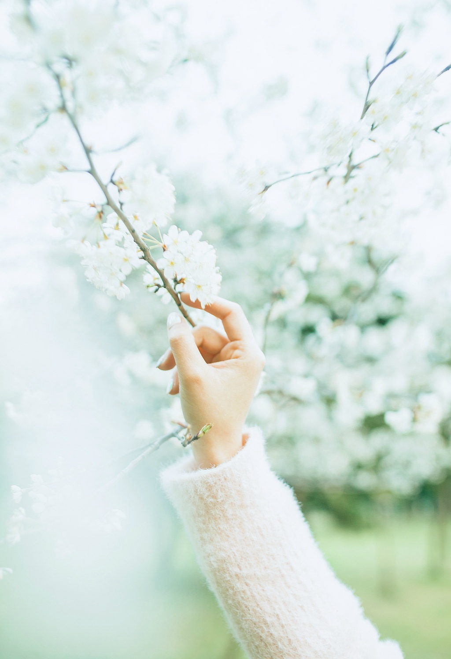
Find the real distance, not the image one, between the knit cuff at pixel (216, 474) and the flower cluster at pixel (111, 258).
a. 8.4 in b. 18.4 in
a.
Find the real distance, not the image one, between the spot at pixel (251, 477) and the spot at pixel (107, 266).
a. 5.4 in b. 9.2 in
b.
Find the real distance, not the image one, between the spot at pixel (3, 138) and the spot at pixel (213, 449).
a. 13.2 in b. 22.0 in
a.
Please verify whether the lens is less than 6.8 in from the knit cuff at pixel (216, 474).
a. No b. Yes
a.
Quick one: depth of the flower cluster at pixel (111, 258)?
a. 21.3 in b. 15.2 in
b.
